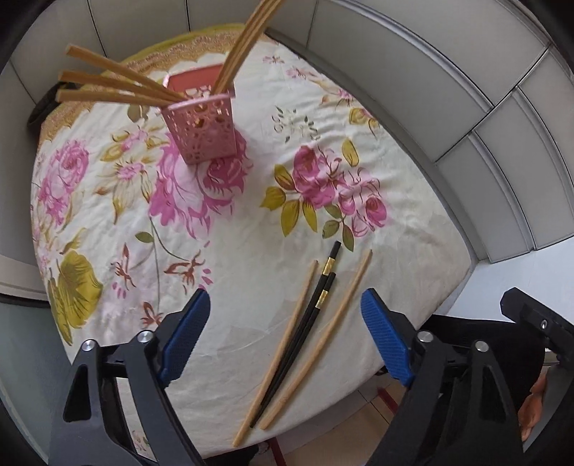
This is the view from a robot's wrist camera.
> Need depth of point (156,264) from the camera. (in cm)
21.3 cm
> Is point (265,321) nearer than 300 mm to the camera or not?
yes
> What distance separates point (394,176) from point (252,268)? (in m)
0.227 m
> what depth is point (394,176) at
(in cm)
28.0 cm
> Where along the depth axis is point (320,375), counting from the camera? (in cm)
19.9 cm
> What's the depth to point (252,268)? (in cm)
22.6 cm
